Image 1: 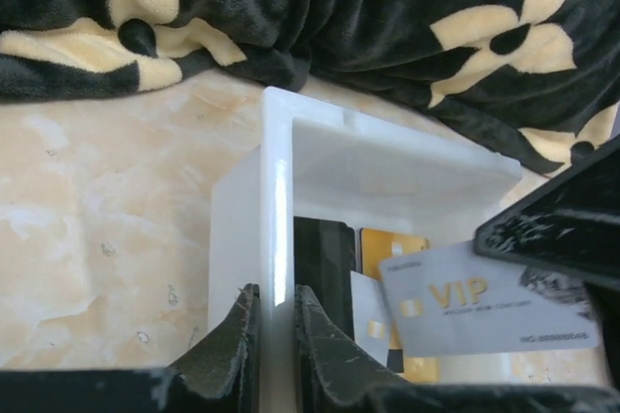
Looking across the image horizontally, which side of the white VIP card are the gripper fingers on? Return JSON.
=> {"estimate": "left"}
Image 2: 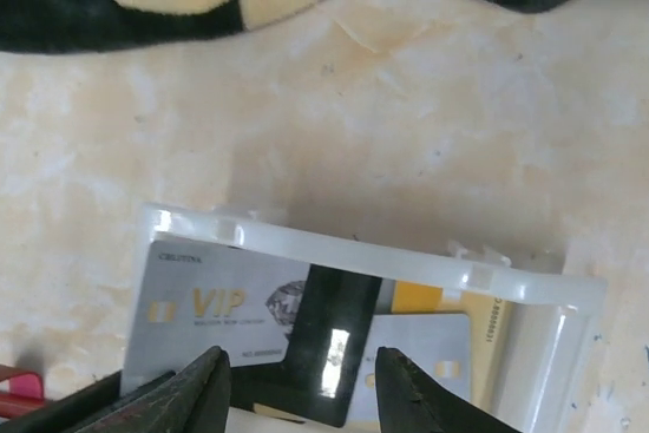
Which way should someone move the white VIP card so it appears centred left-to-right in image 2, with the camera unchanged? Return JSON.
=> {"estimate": "right"}
